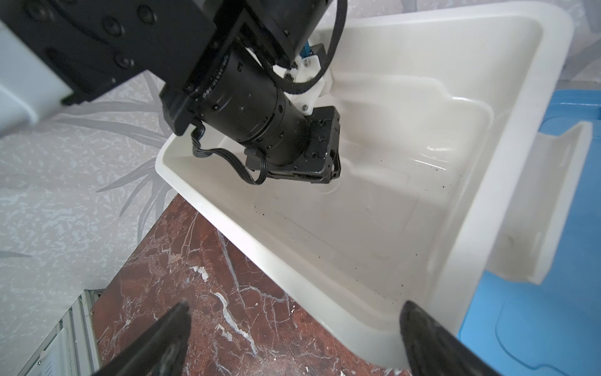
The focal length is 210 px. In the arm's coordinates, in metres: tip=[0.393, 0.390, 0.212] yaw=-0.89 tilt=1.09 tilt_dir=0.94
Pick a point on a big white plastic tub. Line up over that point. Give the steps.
Big white plastic tub: at (445, 79)
Going straight down, the gripper lands at: (312, 314)
Error right in the picture ≈ 0.130 m
Error up in the picture ≈ 0.181 m
Picture right, in the arm's axes = (cos(yaw), sin(yaw)) = (cos(-0.89), sin(-0.89)) = (0.629, -0.777)
Picture up, in the arm's axes = (-sin(yaw), cos(yaw)) = (0.777, 0.629)
Move = error right × picture right + error up × picture up = 0.130 × (0.629, -0.777) + 0.181 × (0.777, 0.629) = (0.222, 0.013) m
Goal = tip + move = (0.393, 0.390) + (0.222, 0.013) = (0.615, 0.403) m
Length of the move = √(0.222² + 0.013²) = 0.222 m
Lined up before the move (within 0.02 m)? 0.222 ≥ 0.02, so no
